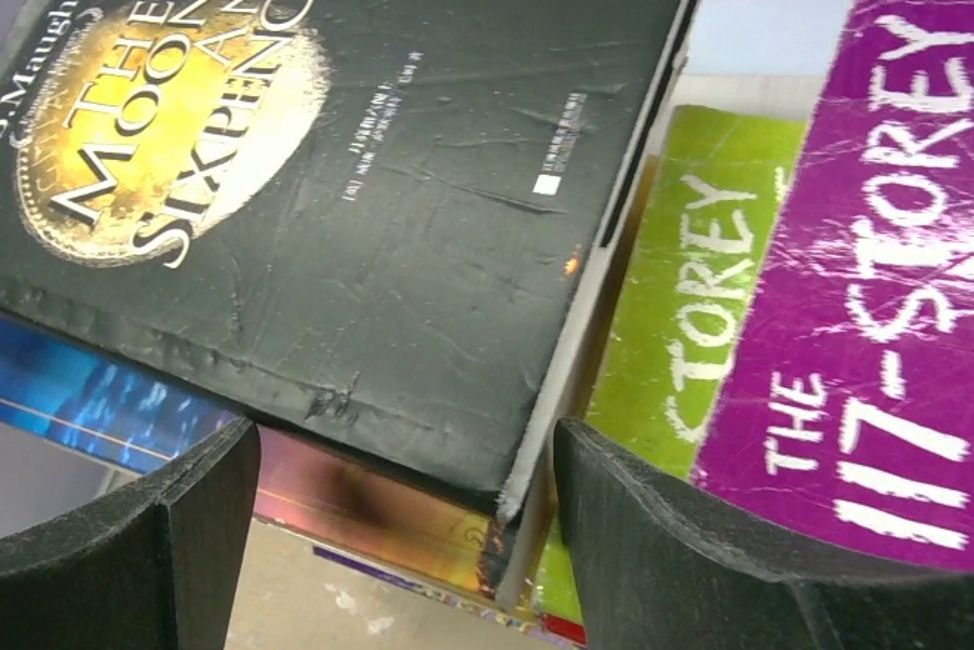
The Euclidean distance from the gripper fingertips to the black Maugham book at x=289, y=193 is 63 millimeters.
